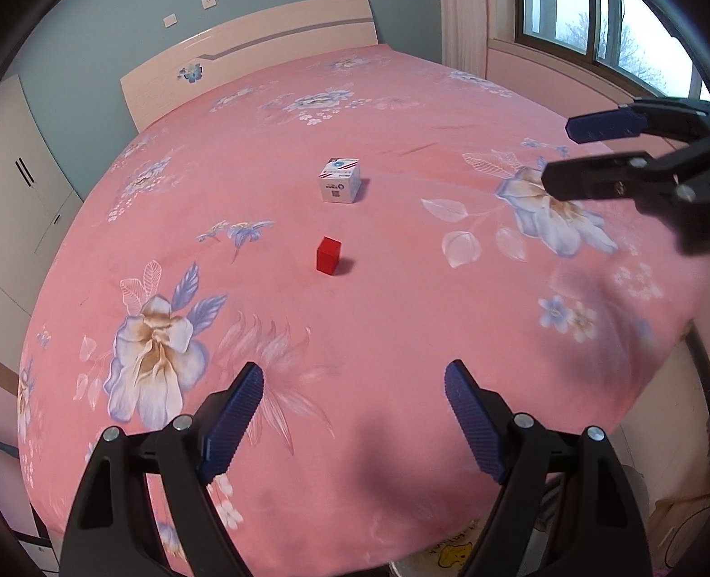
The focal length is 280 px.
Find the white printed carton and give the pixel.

(338,181)

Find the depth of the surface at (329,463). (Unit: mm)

193 mm

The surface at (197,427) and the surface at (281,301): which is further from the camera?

The surface at (281,301)

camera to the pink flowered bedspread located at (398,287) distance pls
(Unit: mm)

282 mm

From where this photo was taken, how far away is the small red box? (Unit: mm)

285 mm

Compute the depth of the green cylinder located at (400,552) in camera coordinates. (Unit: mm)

Not in view

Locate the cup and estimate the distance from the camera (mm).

Cup not found

